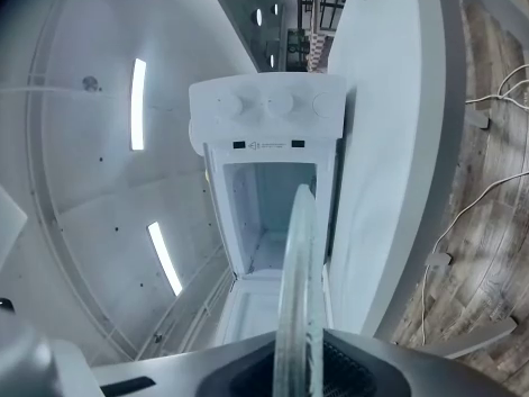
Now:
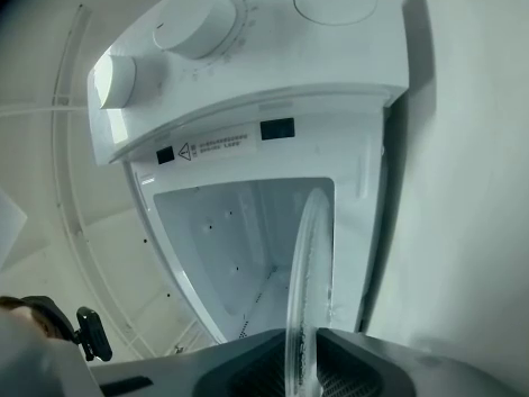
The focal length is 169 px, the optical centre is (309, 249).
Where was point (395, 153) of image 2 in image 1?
[341, 154]
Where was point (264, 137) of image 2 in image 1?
[292, 146]
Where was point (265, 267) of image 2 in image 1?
[260, 226]
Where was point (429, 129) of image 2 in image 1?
[350, 147]
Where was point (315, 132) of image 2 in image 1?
[312, 145]
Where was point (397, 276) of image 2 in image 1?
[342, 203]
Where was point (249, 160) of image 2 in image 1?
[285, 153]
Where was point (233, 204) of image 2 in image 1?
[244, 178]
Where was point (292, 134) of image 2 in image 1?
[303, 146]
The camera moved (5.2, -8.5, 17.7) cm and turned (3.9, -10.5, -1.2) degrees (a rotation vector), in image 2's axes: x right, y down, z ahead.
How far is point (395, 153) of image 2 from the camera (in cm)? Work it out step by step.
In image 1: (341, 154)
Lens distortion: too large to triangulate
Depth ≈ 11.0 cm
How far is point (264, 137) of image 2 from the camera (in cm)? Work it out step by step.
In image 1: (292, 146)
Lens distortion: too large to triangulate
Depth ≈ 9.5 cm
